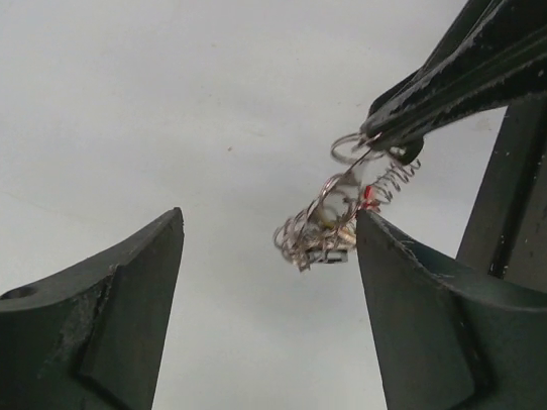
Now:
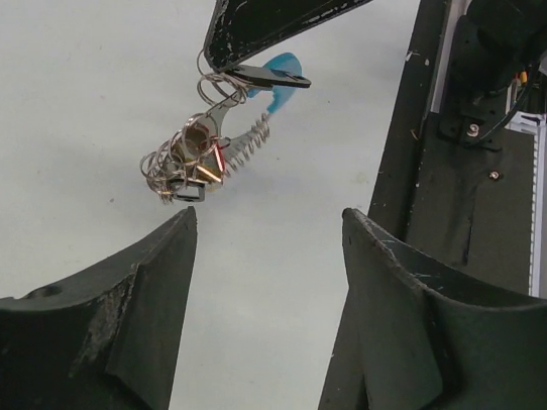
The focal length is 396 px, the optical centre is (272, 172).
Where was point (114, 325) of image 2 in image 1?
on the gripper
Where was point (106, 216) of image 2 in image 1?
[226, 164]
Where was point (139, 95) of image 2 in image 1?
[248, 40]
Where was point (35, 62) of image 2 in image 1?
[151, 12]
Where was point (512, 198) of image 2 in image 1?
out of view
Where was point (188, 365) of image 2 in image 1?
[304, 299]
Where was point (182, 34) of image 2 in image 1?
out of view
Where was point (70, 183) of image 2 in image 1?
[193, 132]
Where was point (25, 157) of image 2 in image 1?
[153, 108]
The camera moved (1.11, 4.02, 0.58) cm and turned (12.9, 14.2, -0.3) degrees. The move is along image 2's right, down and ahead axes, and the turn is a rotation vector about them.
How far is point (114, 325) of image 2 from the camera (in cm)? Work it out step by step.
In image 1: it moves with the camera, so can't triangulate
Depth by eye ≈ 7.5 cm
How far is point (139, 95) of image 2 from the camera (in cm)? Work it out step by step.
In image 1: (248, 40)
Lens distortion: small
With the camera's turn undone = (248, 40) rotated by (-12.9, -14.2, 0.3) degrees = (150, 130)
Disparity in y = 130 - 95 = 35 px
Pixels from centre = 130 - 172 = -42 px
Depth = (focal length × move down - pixels from centre × move ahead) / disparity = (396 × 4.02 - (-42) × 0.58) / 35 = (1591.92 - (-24.36)) / 35 = 1616.28 / 35 = 46.2 cm
